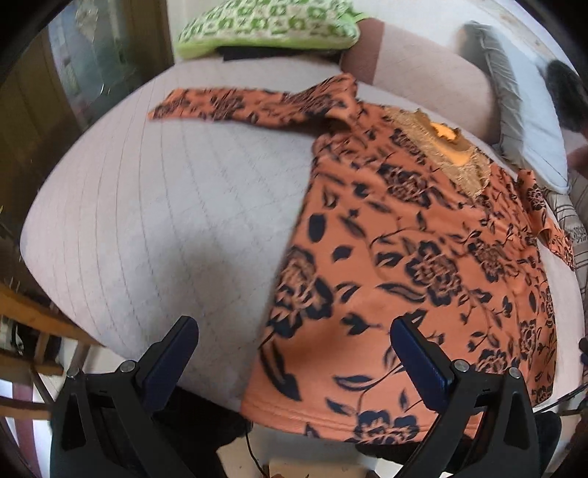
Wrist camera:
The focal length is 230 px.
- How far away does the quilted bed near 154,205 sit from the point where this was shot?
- 20.4 cm
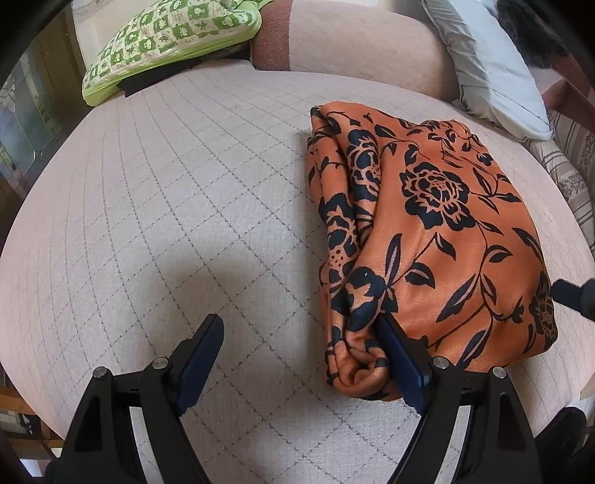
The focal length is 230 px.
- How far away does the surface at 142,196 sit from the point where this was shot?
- 22.0 cm
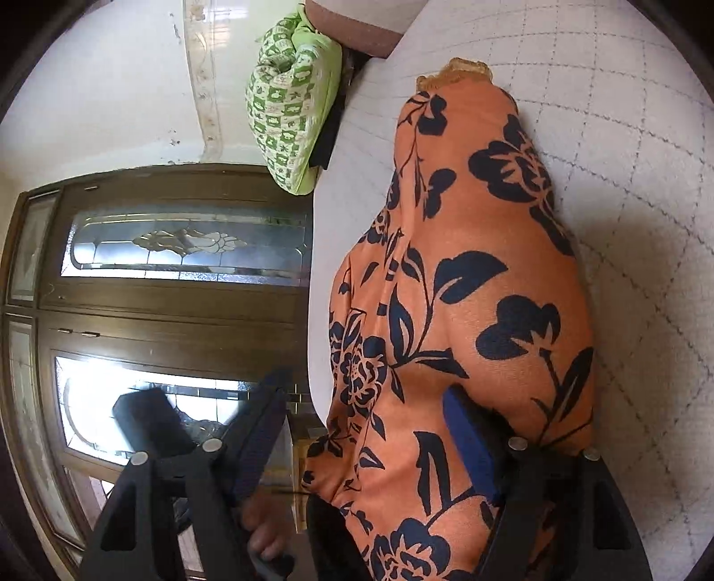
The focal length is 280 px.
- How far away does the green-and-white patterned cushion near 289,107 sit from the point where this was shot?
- 44.0 cm
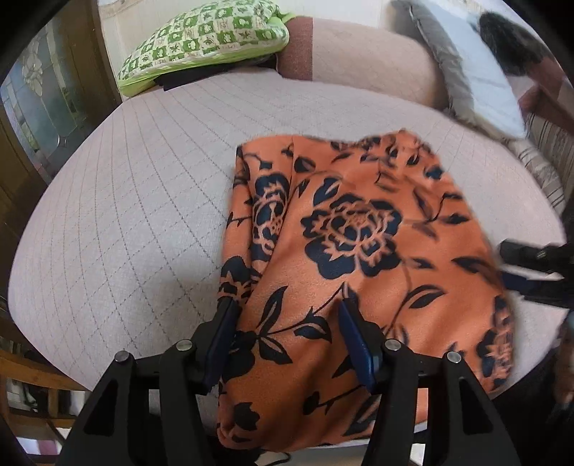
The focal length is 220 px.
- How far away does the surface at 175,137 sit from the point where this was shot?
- 32.3 cm
